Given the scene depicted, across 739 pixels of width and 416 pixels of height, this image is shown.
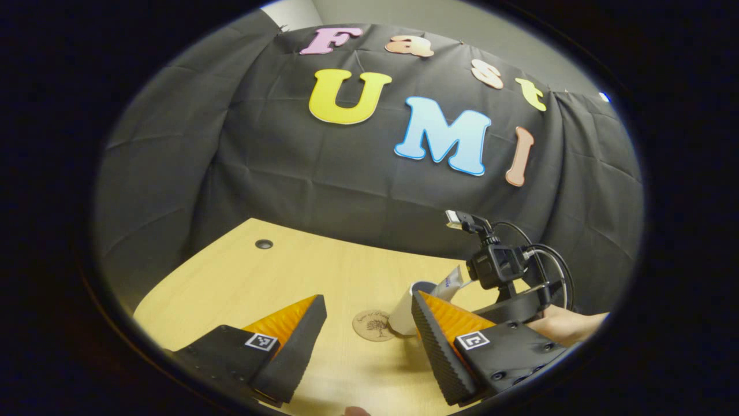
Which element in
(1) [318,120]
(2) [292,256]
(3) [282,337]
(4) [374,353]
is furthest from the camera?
(1) [318,120]

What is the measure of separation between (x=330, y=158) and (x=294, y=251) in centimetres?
45.9

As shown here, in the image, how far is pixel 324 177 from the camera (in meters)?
0.77

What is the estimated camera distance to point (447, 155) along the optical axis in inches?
28.47

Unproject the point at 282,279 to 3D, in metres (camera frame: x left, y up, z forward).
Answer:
(0.221, -0.188, 0.403)

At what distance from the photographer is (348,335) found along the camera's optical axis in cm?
29.1

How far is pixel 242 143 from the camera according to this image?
2.353 feet

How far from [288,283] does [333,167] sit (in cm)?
55.3

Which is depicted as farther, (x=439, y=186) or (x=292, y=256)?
(x=439, y=186)

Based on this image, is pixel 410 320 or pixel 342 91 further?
pixel 342 91

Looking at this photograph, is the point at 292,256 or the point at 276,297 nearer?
the point at 276,297

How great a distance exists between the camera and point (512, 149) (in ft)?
2.23

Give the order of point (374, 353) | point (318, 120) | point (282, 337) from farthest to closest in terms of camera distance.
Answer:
point (318, 120)
point (374, 353)
point (282, 337)

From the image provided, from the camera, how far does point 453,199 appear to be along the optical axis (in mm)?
778

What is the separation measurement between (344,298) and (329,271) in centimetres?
11.9

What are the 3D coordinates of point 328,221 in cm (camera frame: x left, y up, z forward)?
(18.7, -3.7, 82.5)

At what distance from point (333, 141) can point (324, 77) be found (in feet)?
1.31

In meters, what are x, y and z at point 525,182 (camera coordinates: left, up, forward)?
(-0.832, 0.191, 0.716)

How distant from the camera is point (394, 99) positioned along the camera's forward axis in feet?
2.15

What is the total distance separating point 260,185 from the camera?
0.78m

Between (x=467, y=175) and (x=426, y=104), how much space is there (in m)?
0.41

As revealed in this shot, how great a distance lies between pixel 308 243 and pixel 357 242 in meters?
0.28

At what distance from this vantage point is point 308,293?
0.39 meters
